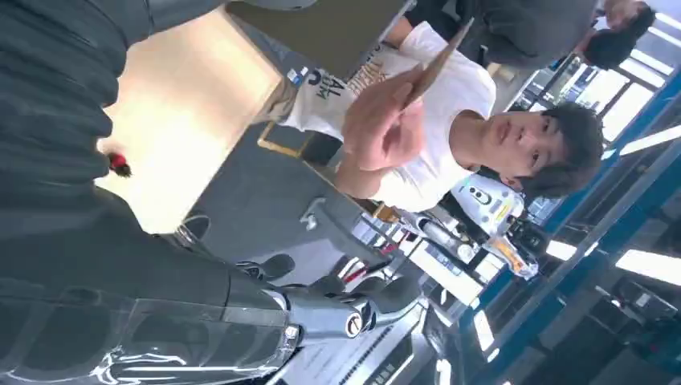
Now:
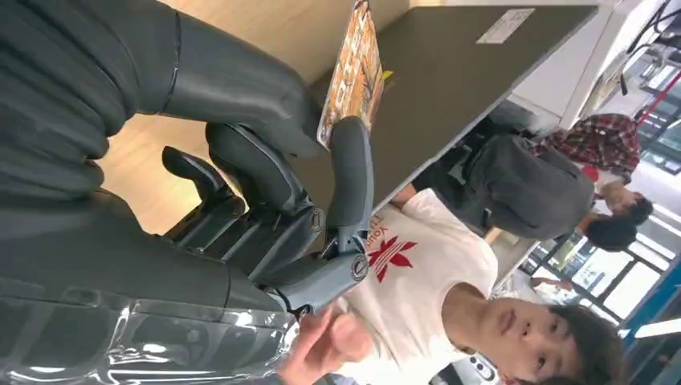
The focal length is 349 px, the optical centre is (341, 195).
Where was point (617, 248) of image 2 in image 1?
[615, 64]
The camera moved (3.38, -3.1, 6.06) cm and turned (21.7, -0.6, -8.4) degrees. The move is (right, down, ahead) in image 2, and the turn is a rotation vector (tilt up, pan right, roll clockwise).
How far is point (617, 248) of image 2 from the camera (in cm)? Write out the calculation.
In image 1: (615, 64)
Lens distortion: small
Corrected for the turn = (615, 64) rotated by (-21.7, 0.6, 8.4) degrees = (615, 240)
Disparity in y = 240 - 248 = -8 px, too small to triangulate
Depth: about 179.3 cm
